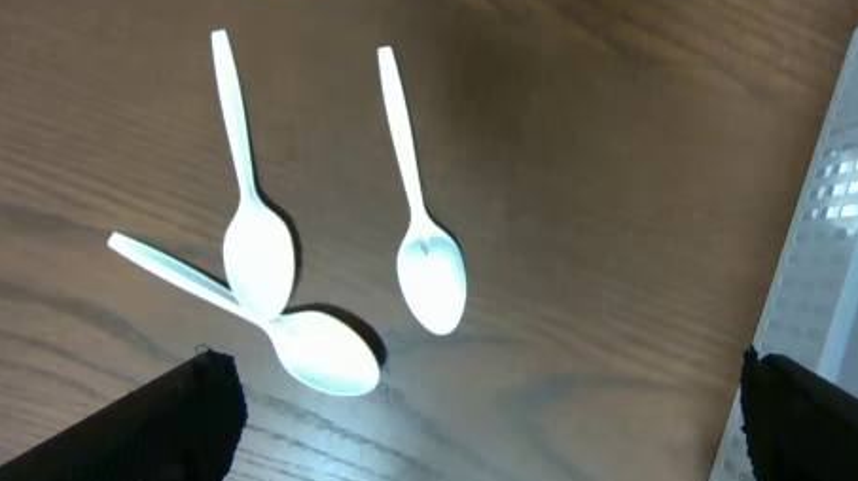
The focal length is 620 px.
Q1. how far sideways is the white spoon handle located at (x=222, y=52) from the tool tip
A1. Left 15.5 centimeters.

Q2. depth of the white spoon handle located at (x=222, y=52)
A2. Roughly 35.8 centimeters.

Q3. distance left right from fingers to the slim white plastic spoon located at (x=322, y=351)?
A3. Left 9.0 centimeters.

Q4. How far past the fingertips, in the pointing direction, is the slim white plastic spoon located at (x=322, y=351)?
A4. Roughly 18.7 centimeters.

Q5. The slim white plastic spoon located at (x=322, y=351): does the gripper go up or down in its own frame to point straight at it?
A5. Down.

